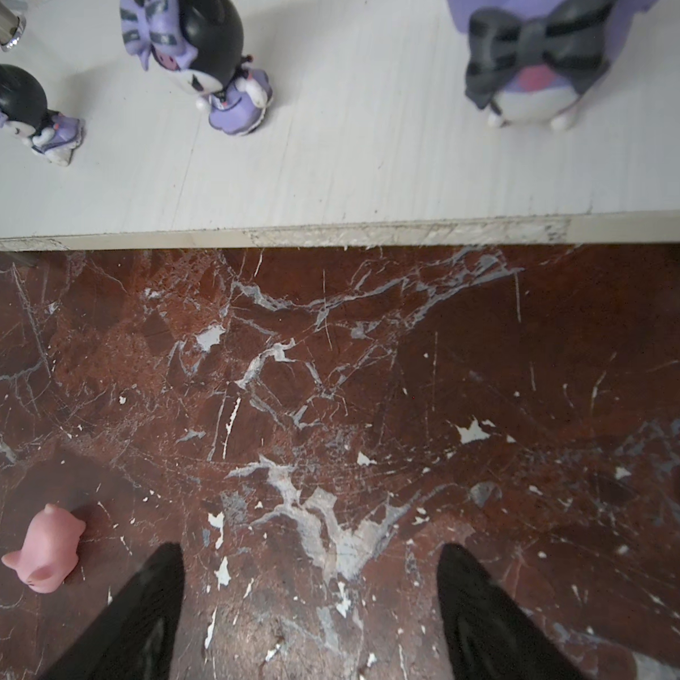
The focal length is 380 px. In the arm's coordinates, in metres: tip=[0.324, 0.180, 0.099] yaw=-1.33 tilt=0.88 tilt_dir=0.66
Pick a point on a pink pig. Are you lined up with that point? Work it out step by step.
Pink pig: at (45, 558)
Going straight down, the gripper lands at: (390, 522)
Error right in the picture ≈ -0.202 m
Error up in the picture ≈ -0.025 m
Picture right, in the arm's axes = (cos(yaw), sin(yaw)) = (cos(-1.33), sin(-1.33)) = (0.238, -0.971)
Picture up, in the arm's axes = (-sin(yaw), cos(yaw)) = (0.971, 0.238)
Move = error right × picture right + error up × picture up = -0.202 × (0.238, -0.971) + (-0.025) × (0.971, 0.238) = (-0.072, 0.190) m
Target = tip + move = (0.324, 0.180) + (-0.072, 0.190) = (0.252, 0.370) m
Distance to move = √((-0.072)² + 0.190²) = 0.203 m
Lined up (within 0.02 m)? 0.203 ≥ 0.02, so no
